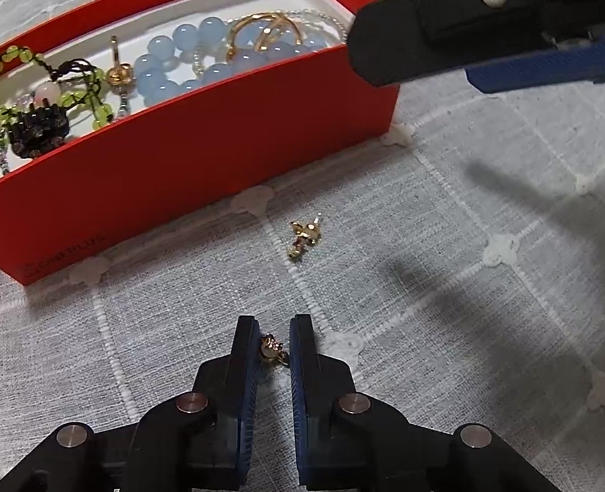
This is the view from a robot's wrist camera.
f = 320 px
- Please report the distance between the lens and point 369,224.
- 14.9 centimeters
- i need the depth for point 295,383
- 9.1 centimeters
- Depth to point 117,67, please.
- 13.5 centimeters
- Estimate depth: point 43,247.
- 12.3 centimeters
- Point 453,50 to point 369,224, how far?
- 9.2 centimeters
